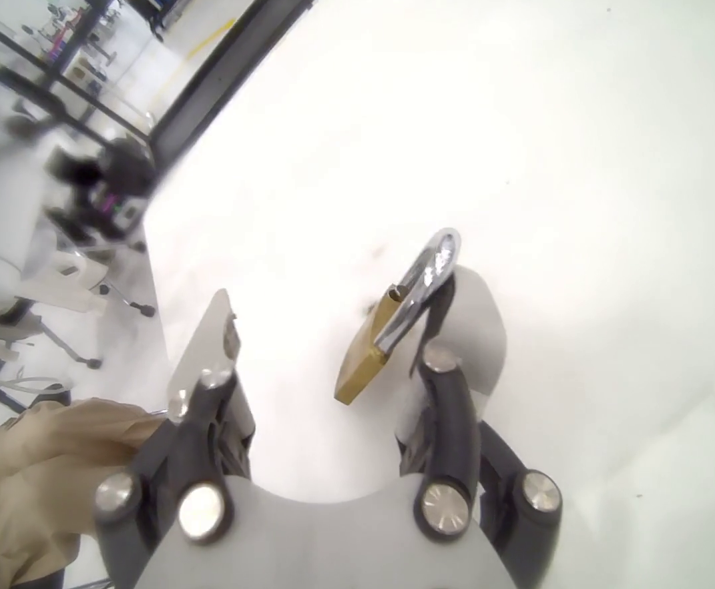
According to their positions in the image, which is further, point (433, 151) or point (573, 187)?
point (433, 151)

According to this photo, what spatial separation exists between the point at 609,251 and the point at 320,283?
0.465 ft

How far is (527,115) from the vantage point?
0.170 meters

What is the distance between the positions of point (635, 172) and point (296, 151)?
0.223m

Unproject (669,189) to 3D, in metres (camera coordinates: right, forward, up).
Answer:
(0.124, 0.127, 0.042)

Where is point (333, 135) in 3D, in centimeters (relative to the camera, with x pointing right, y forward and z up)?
(-1.9, 24.8, 12.4)

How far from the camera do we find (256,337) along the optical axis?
0.210 m

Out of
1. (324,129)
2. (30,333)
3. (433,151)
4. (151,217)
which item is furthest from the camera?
(30,333)

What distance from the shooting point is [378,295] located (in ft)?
0.576

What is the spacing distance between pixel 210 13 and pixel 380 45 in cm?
329.1

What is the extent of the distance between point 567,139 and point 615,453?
136 mm

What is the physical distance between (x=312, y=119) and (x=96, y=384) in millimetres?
1675

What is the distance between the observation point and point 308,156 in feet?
0.833

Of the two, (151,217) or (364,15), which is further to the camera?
(151,217)

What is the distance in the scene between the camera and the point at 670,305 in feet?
0.381

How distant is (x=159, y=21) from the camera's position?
2.871m

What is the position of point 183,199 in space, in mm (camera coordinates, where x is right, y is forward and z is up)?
(-193, 339, 106)

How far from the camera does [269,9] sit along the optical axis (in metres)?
0.922

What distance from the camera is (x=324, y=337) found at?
0.183 metres

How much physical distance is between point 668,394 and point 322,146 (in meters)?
0.245

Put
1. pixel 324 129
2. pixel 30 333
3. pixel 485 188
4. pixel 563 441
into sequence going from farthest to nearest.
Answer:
pixel 30 333 > pixel 324 129 > pixel 485 188 > pixel 563 441

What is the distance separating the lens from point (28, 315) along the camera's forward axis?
4.207 feet
